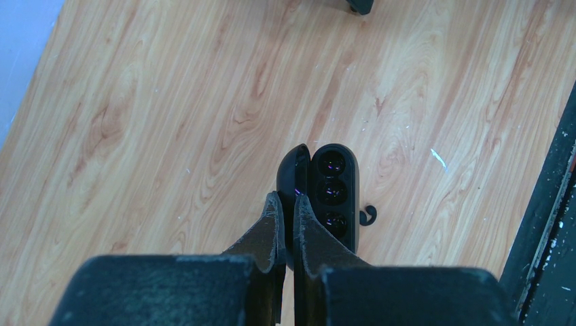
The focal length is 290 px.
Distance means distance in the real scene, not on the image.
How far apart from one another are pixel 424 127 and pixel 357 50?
0.430 feet

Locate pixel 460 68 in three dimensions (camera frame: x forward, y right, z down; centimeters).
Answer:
(36.5, 20.9, -12.2)

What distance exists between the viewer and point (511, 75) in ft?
1.168

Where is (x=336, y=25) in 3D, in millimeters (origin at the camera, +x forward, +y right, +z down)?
(390, 58, -187)

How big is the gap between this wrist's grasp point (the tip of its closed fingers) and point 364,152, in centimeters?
24.3

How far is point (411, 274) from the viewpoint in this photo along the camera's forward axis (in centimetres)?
3.4

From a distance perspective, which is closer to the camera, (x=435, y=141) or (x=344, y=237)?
(x=344, y=237)

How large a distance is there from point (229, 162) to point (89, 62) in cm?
26.8

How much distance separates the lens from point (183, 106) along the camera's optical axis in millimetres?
409

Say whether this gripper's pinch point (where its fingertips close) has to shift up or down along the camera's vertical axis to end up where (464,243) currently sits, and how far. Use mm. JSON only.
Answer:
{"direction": "down", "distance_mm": 75}

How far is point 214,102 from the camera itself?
0.403 metres

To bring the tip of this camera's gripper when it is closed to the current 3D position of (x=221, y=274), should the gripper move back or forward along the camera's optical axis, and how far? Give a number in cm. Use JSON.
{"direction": "back", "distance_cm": 11.6}

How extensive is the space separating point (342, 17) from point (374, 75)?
9.0 cm

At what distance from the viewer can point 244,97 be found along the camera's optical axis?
399 mm

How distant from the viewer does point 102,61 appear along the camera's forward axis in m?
0.431

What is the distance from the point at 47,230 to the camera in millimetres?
422

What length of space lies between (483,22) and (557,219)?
10.03 inches

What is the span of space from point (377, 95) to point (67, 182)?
1.489 feet

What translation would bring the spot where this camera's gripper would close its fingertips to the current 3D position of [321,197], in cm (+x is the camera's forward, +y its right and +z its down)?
(0.2, 1.6, -0.1)

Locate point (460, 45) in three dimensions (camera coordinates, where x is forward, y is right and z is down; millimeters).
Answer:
(367, 210, -151)

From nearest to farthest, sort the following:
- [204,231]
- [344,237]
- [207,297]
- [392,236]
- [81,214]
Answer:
1. [207,297]
2. [344,237]
3. [392,236]
4. [204,231]
5. [81,214]

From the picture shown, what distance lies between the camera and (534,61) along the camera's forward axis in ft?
1.160

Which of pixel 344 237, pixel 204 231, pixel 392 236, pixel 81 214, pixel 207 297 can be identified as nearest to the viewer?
pixel 207 297

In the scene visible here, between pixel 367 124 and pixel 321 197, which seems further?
pixel 367 124

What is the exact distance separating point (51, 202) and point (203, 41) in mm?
323

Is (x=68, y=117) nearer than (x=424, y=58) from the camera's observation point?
No

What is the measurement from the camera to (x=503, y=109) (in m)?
0.354
